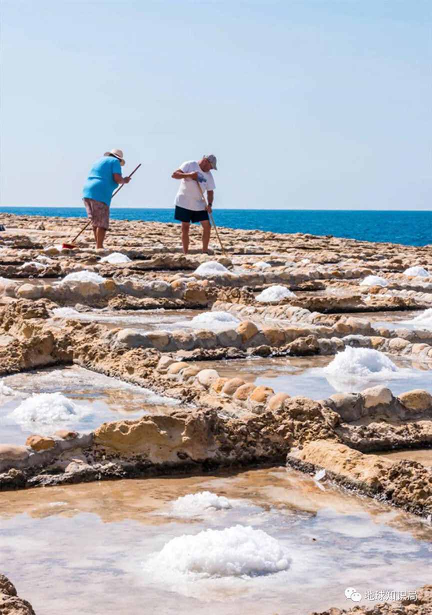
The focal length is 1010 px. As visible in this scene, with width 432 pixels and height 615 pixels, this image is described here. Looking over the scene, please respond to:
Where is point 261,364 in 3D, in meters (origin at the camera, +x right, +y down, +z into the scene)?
(0.29, 0.36, 6.41)

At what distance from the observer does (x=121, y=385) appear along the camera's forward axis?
5.61 m

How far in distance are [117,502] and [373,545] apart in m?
0.93

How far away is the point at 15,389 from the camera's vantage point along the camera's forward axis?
5426mm

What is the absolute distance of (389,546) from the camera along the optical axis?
302cm

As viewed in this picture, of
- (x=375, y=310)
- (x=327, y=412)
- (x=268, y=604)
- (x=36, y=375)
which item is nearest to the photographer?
(x=268, y=604)

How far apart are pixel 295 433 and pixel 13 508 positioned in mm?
1340

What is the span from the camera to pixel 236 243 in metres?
19.0

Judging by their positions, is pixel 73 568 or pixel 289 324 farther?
pixel 289 324

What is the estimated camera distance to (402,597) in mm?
2533

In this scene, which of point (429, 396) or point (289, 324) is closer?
point (429, 396)

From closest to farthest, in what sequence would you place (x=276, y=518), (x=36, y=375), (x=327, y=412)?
(x=276, y=518)
(x=327, y=412)
(x=36, y=375)

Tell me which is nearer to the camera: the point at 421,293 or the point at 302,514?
the point at 302,514

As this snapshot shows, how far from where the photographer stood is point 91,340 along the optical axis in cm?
664

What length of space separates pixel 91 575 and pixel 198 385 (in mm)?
2563

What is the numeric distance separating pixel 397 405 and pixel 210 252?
1050 cm

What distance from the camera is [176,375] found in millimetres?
5555

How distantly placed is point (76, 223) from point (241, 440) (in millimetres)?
22607

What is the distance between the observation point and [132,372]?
19.0ft

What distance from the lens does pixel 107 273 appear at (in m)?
12.0

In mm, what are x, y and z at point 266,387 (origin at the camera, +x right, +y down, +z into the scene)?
(245, 388, 4938)

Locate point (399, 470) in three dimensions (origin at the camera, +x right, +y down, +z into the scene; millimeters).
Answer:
(643, 570, 3547)

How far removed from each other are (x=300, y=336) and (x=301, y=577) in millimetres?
4473
